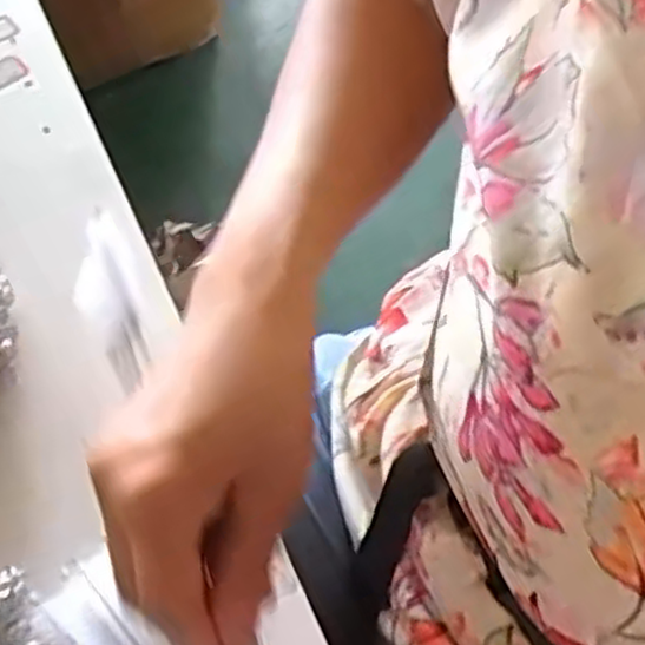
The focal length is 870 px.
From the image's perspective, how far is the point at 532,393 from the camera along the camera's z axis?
0.757 ft

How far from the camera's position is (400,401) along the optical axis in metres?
0.385

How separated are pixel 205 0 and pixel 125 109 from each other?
0.990 ft

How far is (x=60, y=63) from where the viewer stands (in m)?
0.545

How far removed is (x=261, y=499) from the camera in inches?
11.05

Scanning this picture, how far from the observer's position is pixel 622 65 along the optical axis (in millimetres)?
201

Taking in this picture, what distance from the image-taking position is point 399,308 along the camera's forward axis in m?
0.433

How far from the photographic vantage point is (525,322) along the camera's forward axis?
0.757 ft

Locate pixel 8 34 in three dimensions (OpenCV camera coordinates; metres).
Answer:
(-0.201, -0.182, 0.564)

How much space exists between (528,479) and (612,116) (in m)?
0.096

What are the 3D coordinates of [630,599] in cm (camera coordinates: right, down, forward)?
(8.0, 7.2, 22.4)

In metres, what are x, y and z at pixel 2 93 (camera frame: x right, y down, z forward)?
(-0.196, -0.139, 0.538)

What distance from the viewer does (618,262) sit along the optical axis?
8.26 inches

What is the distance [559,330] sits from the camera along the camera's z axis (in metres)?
0.225

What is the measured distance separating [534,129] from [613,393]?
74mm
